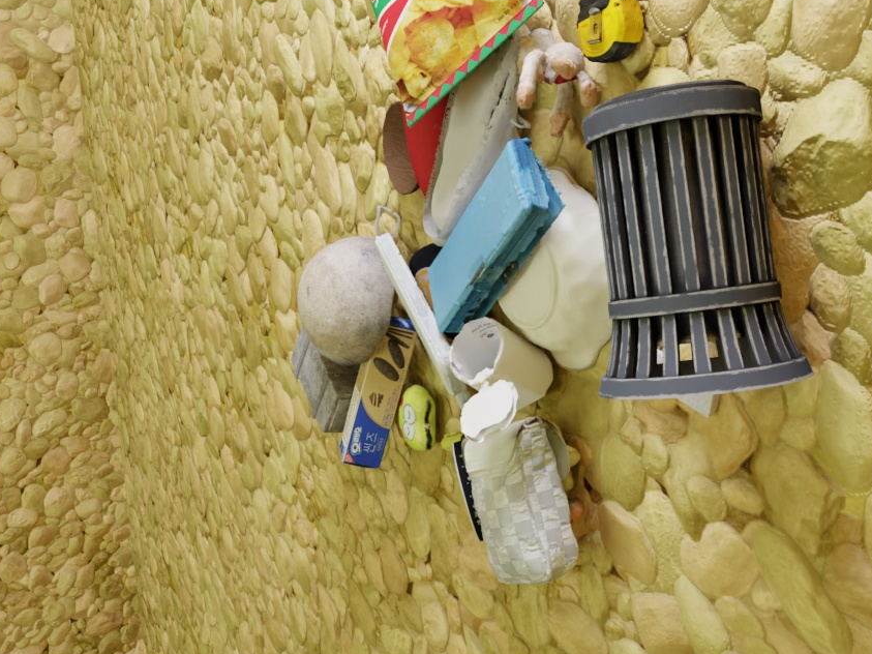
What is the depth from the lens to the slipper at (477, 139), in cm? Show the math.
Edges: (516, 34), (434, 243)
Actual size parallel to the image plane ≈ 24.2 cm
Apparent size = sqrt((516 - 434)^2 + (243 - 34)^2) = 225 px
Focal length ≈ 950 px
Depth = focal length * actual size / apparent size = 950 * 24.2 / 225 = 102.2 cm
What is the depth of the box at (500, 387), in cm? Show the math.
Edges: (483, 317), (483, 440)
Actual size parallel to the image plane ≈ 13.1 cm
Apparent size = 440 - 317 = 123 px
Depth = focal length * actual size / apparent size = 950 * 13.1 / 123 = 101.2 cm
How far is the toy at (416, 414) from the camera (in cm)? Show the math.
Edges: (415, 384), (416, 450)
Actual size parallel to the image plane ≈ 9.1 cm
Apparent size = sqrt((416 - 415)^2 + (450 - 384)^2) = 66 px
Depth = focal length * actual size / apparent size = 950 * 9.1 / 66 = 131.0 cm
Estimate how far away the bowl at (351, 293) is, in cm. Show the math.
Edges: (347, 237), (347, 365)
Actual size parallel to the image plane ≈ 17.2 cm
Apparent size = 365 - 237 = 128 px
Depth = focal length * actual size / apparent size = 950 * 17.2 / 128 = 127.7 cm
